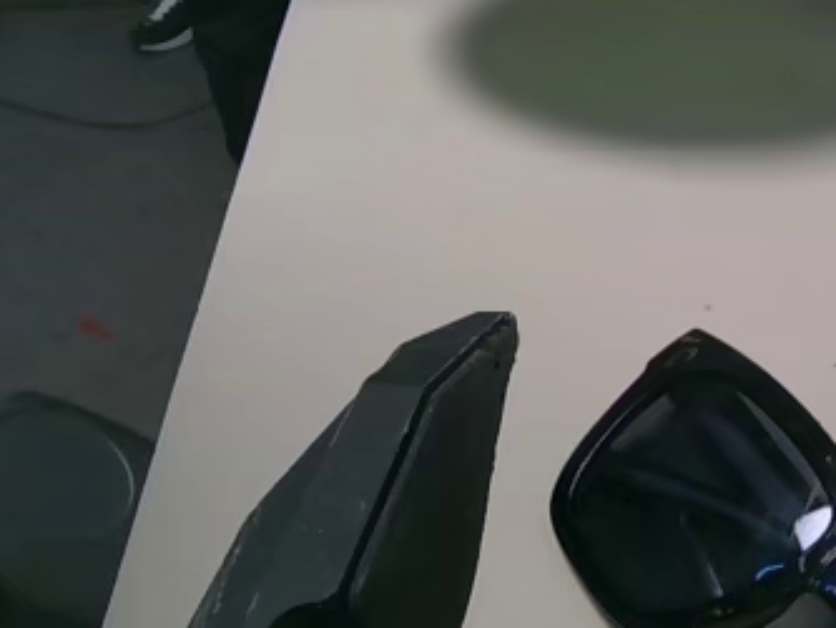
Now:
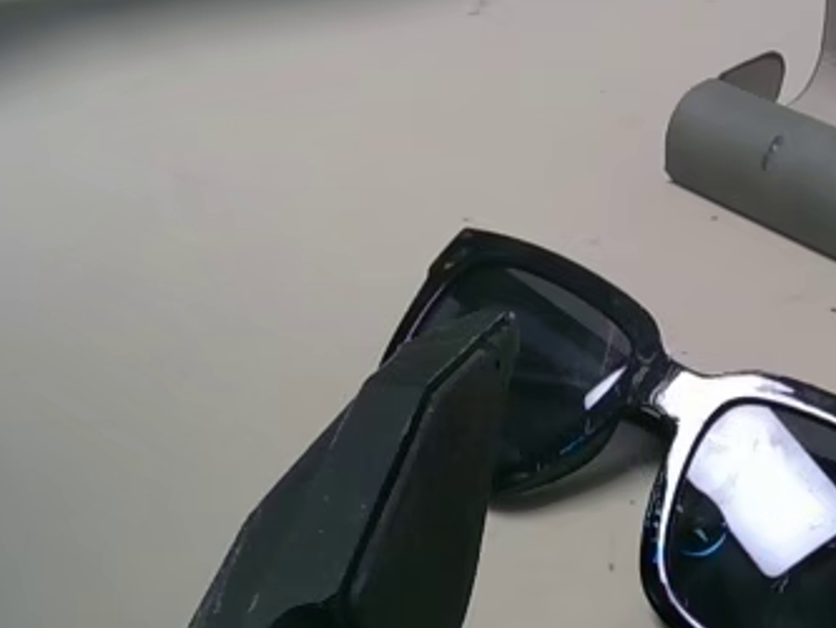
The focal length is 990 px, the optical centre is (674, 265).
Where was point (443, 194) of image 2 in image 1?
[692, 280]
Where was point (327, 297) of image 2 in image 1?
[548, 367]
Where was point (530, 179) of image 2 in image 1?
[787, 281]
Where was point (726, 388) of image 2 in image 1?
out of view
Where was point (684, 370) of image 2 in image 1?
out of view
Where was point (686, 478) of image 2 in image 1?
out of view
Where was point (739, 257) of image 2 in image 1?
out of view
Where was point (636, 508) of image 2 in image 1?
out of view
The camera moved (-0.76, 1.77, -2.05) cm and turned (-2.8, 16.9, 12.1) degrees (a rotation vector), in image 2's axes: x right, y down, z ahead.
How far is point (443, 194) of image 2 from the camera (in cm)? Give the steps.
In image 1: (692, 280)
Lens distortion: small
With the camera's turn undone = (692, 280) rotated by (2.8, -16.9, -12.1) degrees = (393, 259)
Shift in y = 259 − 194 = 65 px
Pixels from centre = 259 − 265 = -6 px
Depth = (focal length × move down − pixels from centre × move ahead) / shift = (990 × 1.77 − (-6) × (-2.05)) / 65 = (1752.3 − 12.3) / 65 = 1740 / 65 = 26.8 cm
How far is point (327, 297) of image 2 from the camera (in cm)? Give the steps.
In image 1: (548, 367)
Lens distortion: small
With the camera's turn undone = (548, 367) rotated by (2.8, -16.9, -12.1) degrees = (256, 383)
Shift in y = 383 − 297 = 86 px
Pixels from centre = 383 − 265 = 118 px
Depth = (focal length × move down − pixels from centre × move ahead) / shift = (990 × 1.77 − 118 × (-2.05)) / 86 = (1752.3 − (-241.9)) / 86 = 1994.2 / 86 = 23.2 cm
